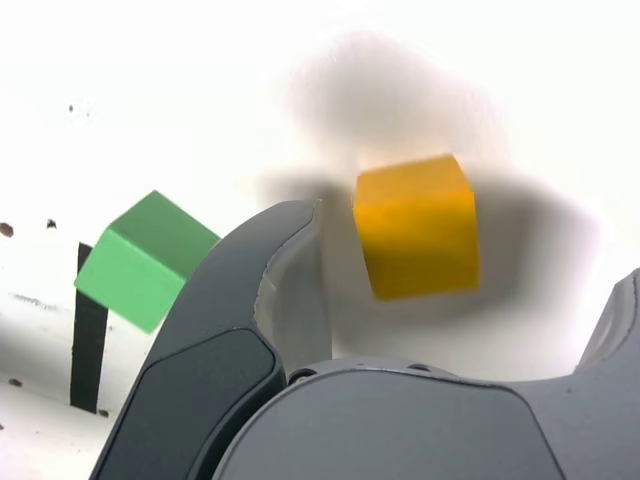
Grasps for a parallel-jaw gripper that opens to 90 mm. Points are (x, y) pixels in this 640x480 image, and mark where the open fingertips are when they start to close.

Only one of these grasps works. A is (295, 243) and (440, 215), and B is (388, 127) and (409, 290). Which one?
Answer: B

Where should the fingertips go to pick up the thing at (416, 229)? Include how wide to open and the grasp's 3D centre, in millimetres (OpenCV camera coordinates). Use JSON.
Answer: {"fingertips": [[338, 226], [490, 203]], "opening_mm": 63, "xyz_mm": [40, -11, 164]}

